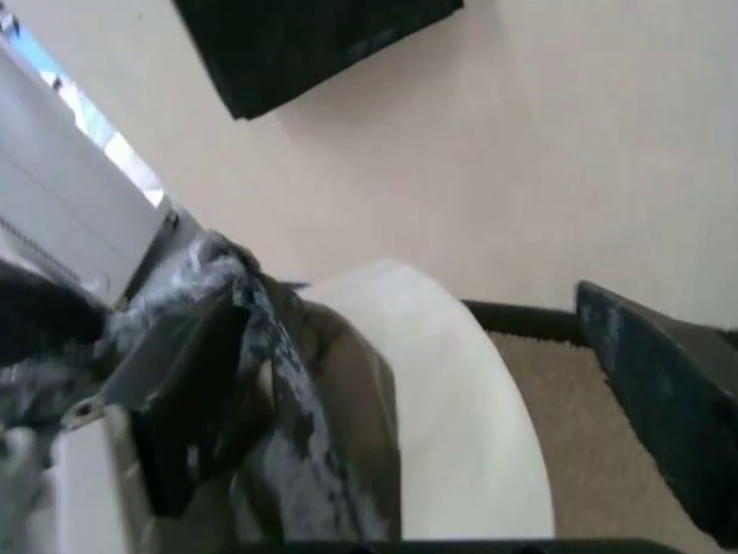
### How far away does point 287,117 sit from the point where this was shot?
As far as I can tell, point 287,117 is 48.1 cm from the camera.

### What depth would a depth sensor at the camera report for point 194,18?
The distance from the camera to point 194,18 is 31.7 cm.

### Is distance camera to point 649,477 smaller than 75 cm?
yep

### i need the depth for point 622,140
The range from the camera to point 622,140 is 32.1 cm.

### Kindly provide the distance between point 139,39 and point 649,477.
The real-world distance between point 139,39 and point 649,477 is approximately 74.3 cm.

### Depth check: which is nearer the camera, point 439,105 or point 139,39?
Out of point 439,105 and point 139,39, closest to the camera is point 439,105.

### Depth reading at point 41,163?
Point 41,163 is at a depth of 109.8 cm.

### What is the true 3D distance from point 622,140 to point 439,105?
As the crow flies, point 622,140 to point 439,105 is 16.0 cm.

